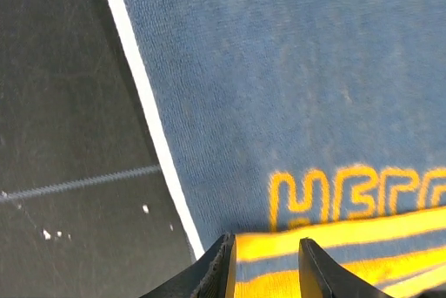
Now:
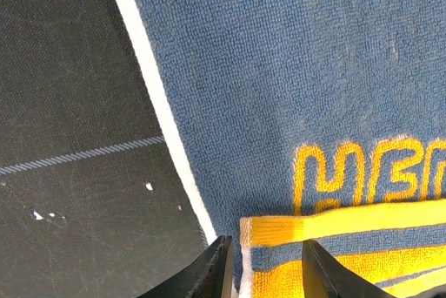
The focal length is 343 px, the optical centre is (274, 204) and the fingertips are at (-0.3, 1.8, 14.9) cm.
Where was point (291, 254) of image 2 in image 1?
[269, 267]
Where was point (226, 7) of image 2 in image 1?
[213, 64]
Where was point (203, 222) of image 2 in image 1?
[192, 238]
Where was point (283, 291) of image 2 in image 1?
out of view
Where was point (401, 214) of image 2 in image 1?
[362, 230]
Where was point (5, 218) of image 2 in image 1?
[18, 236]
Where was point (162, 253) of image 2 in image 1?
[154, 269]
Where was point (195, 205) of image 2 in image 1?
[185, 223]
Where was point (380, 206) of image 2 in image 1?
[344, 223]
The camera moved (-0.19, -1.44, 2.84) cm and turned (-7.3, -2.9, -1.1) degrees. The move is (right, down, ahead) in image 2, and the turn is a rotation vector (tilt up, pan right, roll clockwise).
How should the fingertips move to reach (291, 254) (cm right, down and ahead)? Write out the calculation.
Match in image 1: (269, 267)
Lens distortion: small
Corrected for the turn = (269, 267) rotated by (7.3, 2.9, 1.1) degrees = (286, 223)
Parallax in y = 223 − 254 = -31 px
Pixels from centre = 223 − 204 = 19 px
Depth = (focal length × move down − pixels from centre × move ahead) / parallax = (343 × (-1.44) − 19 × 2.84) / (-31) = (-493.92 − 53.96) / (-31) = -547.88 / (-31) = 17.7 cm
Right of the camera = (x − centre x) × depth / focal length = (291 − 274) × 17.7 / 343 = 0.9 cm
Down from the camera = (y − centre y) × depth / focal length = (254 − 204) × 17.7 / 343 = 2.6 cm
From the fingertips = (right, down, depth) − fingertips = (0.9, 2.6, 17.7) − (-0.3, 1.8, 14.9) = (1.2, 0.8, 2.8) cm
Between the fingers? no
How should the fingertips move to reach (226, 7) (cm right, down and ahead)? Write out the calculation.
Match in image 1: (213, 64)
Lens distortion: small
Corrected for the turn = (213, 64) rotated by (7.3, 2.9, 1.1) degrees = (231, 10)
Parallax in x = 231 − 226 = 5 px, too small to triangulate
Estimated depth ≈ 13.4 cm
Right of the camera = (x − centre x) × depth / focal length = (226 − 274) × 13.4 / 343 = -1.9 cm
Down from the camera = (y − centre y) × depth / focal length = (7 − 204) × 13.4 / 343 = -7.7 cm
From the fingertips = (right, down, depth) − fingertips = (-1.9, -7.7, 13.4) − (-0.3, 1.8, 14.9) = (-1.6, -9.5, -1.5) cm
Between the fingers? no
